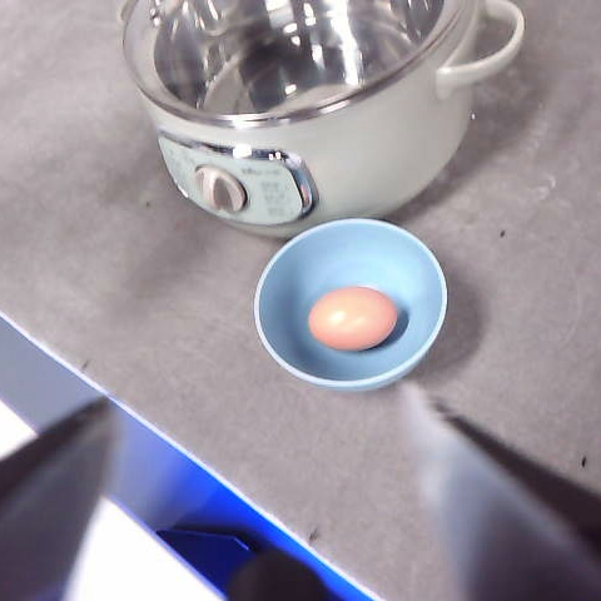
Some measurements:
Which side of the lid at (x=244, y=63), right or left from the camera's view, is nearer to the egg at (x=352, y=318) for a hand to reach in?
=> Right
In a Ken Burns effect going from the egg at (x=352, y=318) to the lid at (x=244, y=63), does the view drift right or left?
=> Left
